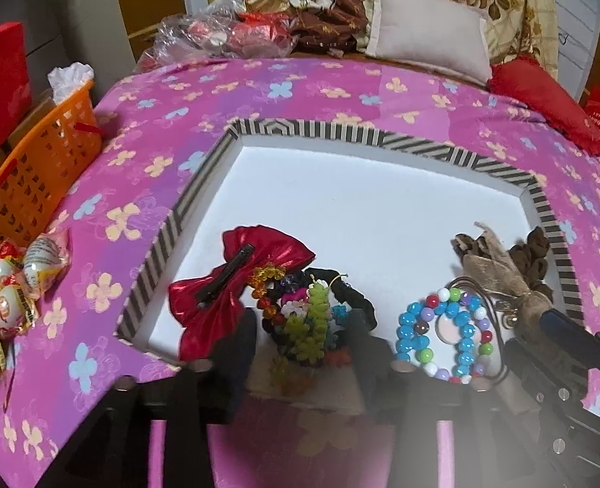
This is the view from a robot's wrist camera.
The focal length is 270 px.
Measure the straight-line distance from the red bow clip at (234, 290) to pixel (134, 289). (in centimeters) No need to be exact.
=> 7 centimetres
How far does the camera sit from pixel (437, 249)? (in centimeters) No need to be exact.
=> 19 centimetres
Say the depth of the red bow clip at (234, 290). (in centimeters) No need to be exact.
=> 17 centimetres
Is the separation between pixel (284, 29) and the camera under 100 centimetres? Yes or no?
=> yes
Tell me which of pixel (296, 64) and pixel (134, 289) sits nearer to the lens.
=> pixel (134, 289)
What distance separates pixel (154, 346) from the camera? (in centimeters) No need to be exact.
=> 16 centimetres
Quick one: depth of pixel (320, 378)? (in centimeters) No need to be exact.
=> 14 centimetres
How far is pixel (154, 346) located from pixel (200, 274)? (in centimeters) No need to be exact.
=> 6 centimetres
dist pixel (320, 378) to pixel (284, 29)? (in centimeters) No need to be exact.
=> 82 centimetres
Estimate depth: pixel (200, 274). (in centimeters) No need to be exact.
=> 19 centimetres
